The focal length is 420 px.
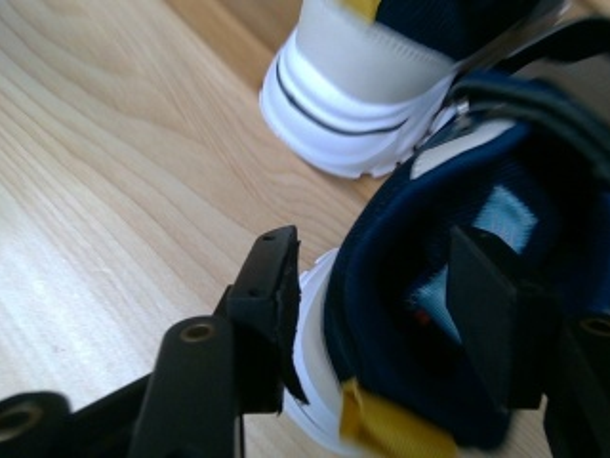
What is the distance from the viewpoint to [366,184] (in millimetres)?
215

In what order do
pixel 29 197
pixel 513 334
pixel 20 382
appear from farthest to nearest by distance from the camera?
1. pixel 29 197
2. pixel 20 382
3. pixel 513 334

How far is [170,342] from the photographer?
2.61 inches

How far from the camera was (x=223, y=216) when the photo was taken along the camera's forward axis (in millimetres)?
207

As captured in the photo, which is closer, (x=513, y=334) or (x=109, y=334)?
(x=513, y=334)

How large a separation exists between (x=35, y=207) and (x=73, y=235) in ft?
0.078

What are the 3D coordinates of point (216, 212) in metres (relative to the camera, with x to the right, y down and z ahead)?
(-0.043, -0.008, 0.208)

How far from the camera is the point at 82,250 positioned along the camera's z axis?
0.199 meters

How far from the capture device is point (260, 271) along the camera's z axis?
82 millimetres

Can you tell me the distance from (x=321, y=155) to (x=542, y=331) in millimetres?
135

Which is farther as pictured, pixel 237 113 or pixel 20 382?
pixel 237 113

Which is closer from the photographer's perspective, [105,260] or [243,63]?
[105,260]

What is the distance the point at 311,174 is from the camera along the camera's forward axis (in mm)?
216

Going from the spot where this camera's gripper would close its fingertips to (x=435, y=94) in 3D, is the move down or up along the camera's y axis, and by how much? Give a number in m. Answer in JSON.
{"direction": "up", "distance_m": 0.067}

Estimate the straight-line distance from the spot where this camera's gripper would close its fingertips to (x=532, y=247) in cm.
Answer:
4.8

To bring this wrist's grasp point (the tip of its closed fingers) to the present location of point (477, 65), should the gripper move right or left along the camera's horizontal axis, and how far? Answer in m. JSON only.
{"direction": "right", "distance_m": 0.058}

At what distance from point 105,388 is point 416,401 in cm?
13.3

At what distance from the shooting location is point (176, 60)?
23.7 cm

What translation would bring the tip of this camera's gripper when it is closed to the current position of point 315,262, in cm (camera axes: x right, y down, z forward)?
(-1.3, 0.9, 8.6)

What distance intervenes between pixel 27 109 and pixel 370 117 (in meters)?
0.176

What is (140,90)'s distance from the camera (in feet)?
0.753

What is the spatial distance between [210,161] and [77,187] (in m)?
0.064

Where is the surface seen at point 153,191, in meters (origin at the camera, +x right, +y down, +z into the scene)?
(-0.074, -0.018, 0.210)

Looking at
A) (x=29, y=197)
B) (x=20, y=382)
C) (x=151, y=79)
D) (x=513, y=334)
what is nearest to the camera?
(x=513, y=334)

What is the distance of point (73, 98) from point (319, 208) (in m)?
0.142

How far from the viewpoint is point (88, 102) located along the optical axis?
0.741ft

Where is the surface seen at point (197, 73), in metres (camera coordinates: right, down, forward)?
(-0.059, -0.086, 0.234)
